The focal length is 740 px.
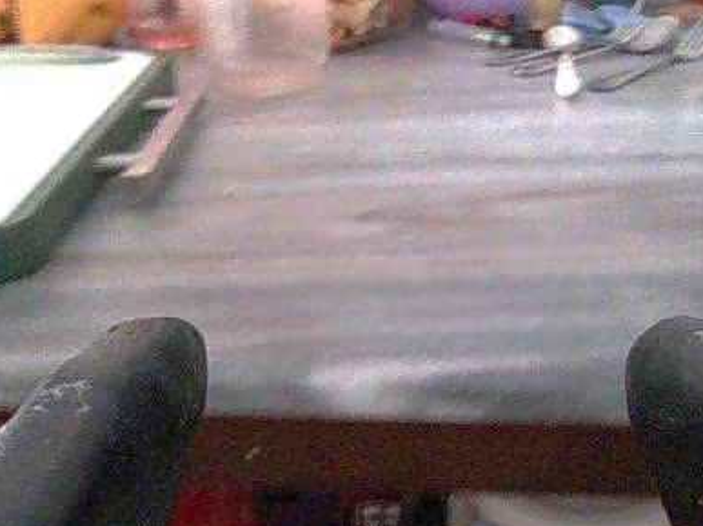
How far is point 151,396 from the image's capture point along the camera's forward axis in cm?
8.1

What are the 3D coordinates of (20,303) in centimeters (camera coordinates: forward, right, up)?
(27.4, -12.1, -1.5)

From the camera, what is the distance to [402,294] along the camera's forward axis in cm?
28.0

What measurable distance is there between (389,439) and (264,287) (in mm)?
77

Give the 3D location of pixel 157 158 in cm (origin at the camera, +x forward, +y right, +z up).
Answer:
(35.7, -9.2, 4.9)

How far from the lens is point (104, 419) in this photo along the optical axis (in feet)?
0.232

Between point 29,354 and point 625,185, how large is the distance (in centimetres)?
28.4

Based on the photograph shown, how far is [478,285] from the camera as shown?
0.941ft

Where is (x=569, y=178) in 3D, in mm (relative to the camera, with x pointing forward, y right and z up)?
(380, 112, 43)

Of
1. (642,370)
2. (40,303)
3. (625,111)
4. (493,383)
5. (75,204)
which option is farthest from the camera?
(625,111)

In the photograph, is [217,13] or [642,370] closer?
[642,370]

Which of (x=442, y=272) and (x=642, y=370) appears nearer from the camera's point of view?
(x=642, y=370)

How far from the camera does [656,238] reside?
1.055ft

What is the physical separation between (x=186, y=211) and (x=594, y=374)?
196 millimetres

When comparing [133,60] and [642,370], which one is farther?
[133,60]

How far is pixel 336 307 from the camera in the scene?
272 mm

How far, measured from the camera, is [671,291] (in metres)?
0.283

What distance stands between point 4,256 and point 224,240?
0.278 feet

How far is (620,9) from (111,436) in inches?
28.47

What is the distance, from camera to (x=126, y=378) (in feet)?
0.259

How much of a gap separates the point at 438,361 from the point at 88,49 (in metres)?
0.371

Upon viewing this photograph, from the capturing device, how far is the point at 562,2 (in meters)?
0.646

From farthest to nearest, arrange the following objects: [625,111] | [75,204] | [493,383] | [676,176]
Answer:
1. [625,111]
2. [676,176]
3. [75,204]
4. [493,383]
